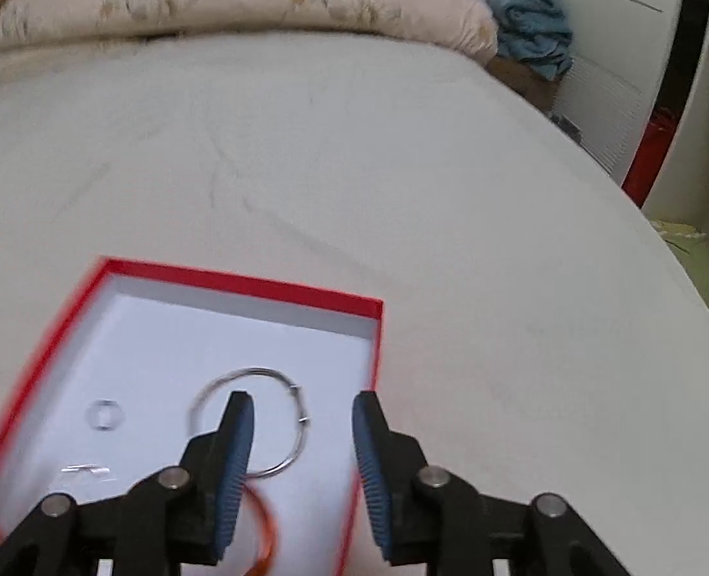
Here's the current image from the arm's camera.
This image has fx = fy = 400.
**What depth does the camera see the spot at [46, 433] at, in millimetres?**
184 millimetres.

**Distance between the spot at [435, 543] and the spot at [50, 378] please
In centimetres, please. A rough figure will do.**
25 centimetres.

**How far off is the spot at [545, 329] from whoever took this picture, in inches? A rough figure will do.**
12 inches.

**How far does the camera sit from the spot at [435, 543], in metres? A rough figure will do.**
0.06 metres.

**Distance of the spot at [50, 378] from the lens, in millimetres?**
197 millimetres.

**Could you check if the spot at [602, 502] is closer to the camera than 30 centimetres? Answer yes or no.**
Yes.

